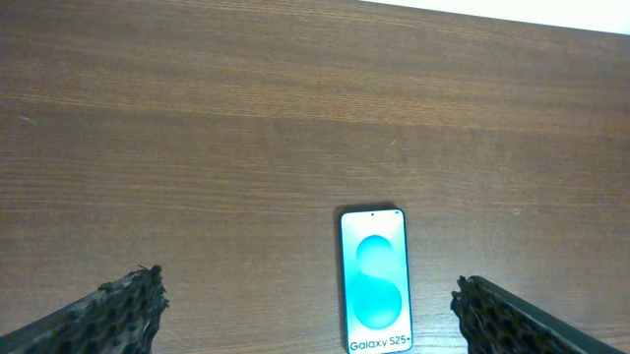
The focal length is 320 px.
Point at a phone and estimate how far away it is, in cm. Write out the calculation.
Position in the image: (377, 296)
Opposite edges: (343, 283), (407, 279)
Size in the image = √((407 - 343)² + (283 - 279)²) = 64 px
Real size ≈ 7.2 cm
Depth = focal length × real size / size in the image = 320 × 7.2 / 64 = 36.0 cm
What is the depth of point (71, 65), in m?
0.318
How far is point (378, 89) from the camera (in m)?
0.376
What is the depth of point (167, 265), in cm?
32.2
